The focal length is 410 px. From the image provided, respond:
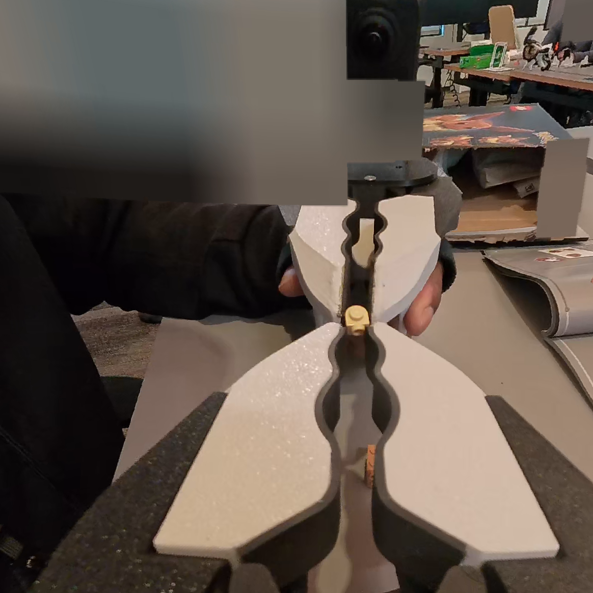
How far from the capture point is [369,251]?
22.2 centimetres

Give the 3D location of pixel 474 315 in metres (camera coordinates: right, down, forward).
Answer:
(0.147, 0.016, 0.320)

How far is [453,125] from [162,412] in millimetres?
501

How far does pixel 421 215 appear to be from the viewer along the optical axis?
0.619 feet

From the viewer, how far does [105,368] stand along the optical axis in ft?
5.72

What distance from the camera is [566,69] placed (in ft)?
8.79

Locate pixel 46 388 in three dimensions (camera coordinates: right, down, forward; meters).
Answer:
(-0.147, 0.058, 0.266)

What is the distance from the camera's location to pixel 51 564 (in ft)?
0.20

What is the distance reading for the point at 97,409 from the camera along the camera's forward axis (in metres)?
0.31

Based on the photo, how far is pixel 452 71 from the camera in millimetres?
3896

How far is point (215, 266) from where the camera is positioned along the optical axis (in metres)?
0.34

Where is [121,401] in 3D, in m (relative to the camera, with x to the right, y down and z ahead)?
(-0.179, 0.115, 0.453)

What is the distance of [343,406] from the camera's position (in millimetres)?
258
